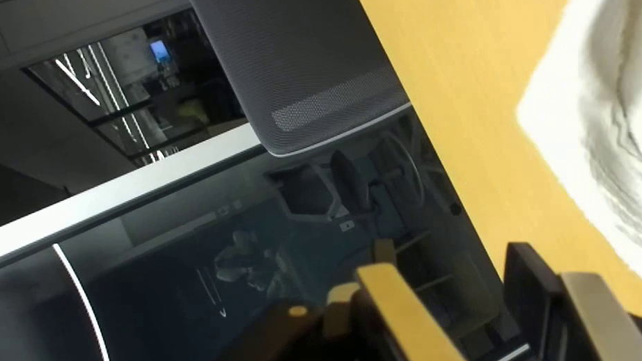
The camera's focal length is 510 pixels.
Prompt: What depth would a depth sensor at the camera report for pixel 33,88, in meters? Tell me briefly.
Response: Around 4.66 m.

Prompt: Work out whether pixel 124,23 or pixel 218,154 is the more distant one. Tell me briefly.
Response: Probably pixel 124,23.

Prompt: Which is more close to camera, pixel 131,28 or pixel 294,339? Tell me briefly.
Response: It looks like pixel 294,339 is nearer.

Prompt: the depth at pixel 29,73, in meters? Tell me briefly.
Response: Maybe 4.62 m.

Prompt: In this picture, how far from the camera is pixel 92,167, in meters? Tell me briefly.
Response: 5.00 m.

